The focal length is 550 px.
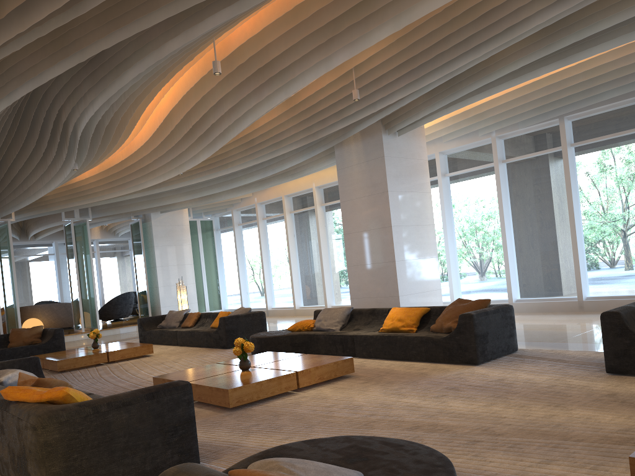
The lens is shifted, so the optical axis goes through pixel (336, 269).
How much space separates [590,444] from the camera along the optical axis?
3.29 metres

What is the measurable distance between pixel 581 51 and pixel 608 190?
344 cm

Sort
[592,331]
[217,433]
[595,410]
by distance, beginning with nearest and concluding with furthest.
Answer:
1. [595,410]
2. [217,433]
3. [592,331]

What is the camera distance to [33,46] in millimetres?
5615

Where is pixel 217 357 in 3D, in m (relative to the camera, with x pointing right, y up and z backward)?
(-1.90, -1.40, -8.80)

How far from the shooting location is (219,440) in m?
4.17

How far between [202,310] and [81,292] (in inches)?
147

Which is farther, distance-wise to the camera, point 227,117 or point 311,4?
point 227,117

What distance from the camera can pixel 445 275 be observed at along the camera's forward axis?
12223mm

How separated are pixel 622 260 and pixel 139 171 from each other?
9.71 m

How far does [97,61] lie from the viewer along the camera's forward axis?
615 cm

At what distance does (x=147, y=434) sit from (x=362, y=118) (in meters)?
6.91

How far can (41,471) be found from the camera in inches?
119

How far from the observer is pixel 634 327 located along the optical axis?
191 inches

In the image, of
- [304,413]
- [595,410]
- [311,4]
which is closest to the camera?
[595,410]

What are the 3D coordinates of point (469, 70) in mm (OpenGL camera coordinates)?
(1825, 2725, -7536)

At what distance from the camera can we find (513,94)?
9.53m

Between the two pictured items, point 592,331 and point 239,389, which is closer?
point 239,389

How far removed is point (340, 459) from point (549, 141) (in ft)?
30.4

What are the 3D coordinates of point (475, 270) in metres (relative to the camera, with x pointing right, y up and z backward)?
(2.94, -0.02, -11.65)

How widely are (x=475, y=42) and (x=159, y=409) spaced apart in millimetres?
5212

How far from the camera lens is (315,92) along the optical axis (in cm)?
855

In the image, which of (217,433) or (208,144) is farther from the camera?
(208,144)
